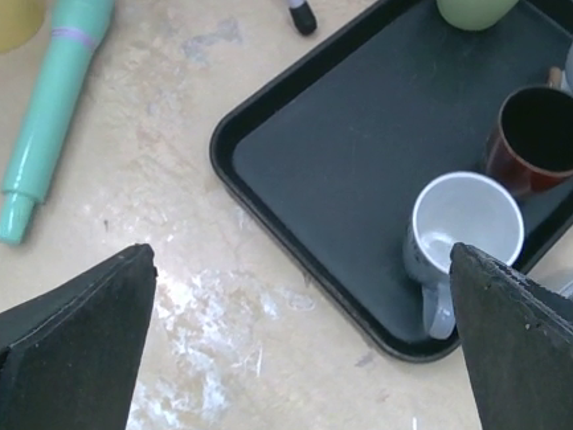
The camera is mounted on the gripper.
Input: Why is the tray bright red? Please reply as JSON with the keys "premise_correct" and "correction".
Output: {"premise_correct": false, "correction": "The tray is black, not bright red."}
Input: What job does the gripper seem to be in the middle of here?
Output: Probably handling mugs on a tray
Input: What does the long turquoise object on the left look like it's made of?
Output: Probably plastic
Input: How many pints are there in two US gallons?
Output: 16 pints
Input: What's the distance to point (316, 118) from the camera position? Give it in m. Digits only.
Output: 0.473
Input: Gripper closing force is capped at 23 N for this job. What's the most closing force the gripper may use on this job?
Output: The gripper may use at most 23 N of closing force.
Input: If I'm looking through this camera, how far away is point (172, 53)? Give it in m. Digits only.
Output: 0.498
